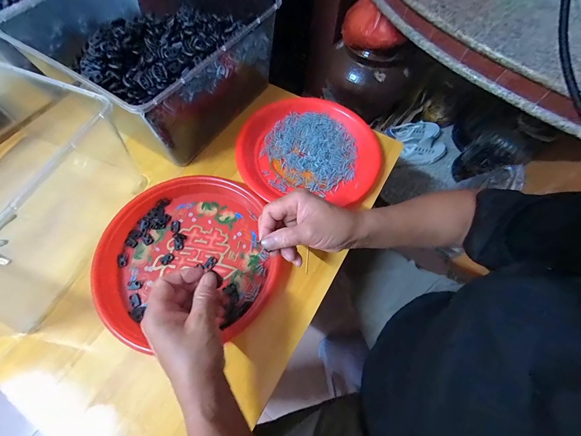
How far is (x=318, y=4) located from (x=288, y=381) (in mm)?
1195

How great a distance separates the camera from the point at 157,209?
1.297 ft

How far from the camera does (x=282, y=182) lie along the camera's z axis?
1.407ft

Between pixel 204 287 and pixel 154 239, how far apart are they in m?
0.163

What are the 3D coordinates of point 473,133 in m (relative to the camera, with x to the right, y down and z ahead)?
(0.717, -0.330, 1.031)

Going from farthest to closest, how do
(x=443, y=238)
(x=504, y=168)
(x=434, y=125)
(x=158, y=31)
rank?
(x=434, y=125)
(x=504, y=168)
(x=158, y=31)
(x=443, y=238)

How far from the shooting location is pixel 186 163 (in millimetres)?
441

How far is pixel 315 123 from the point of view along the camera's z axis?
476 mm

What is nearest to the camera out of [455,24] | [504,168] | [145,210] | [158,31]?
[145,210]

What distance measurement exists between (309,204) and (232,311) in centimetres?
17.1

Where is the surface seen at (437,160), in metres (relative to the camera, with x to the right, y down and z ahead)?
(0.538, -0.210, 0.964)

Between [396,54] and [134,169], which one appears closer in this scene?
[134,169]

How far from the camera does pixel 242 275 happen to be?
0.361 m

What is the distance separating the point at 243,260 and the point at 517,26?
638 millimetres

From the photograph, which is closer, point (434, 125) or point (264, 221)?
point (264, 221)

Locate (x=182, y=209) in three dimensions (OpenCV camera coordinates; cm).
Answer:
(-16.5, -1.4, 40.2)

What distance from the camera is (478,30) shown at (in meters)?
0.473

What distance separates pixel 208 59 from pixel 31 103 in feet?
1.068

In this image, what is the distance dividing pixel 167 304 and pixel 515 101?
635 millimetres

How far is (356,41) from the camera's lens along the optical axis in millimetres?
809

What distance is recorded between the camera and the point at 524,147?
759 mm

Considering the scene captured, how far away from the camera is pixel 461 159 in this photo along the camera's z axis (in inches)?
38.78

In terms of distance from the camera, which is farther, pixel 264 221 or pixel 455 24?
pixel 455 24
